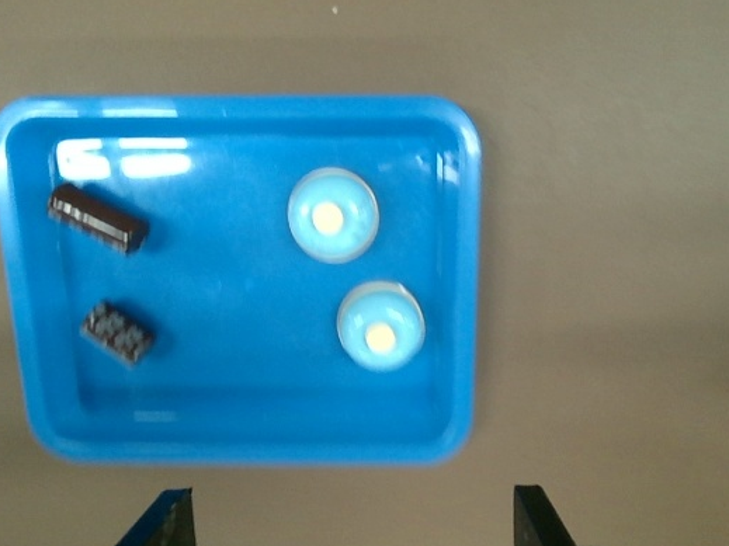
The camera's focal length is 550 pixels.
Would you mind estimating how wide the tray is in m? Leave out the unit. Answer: 0.331
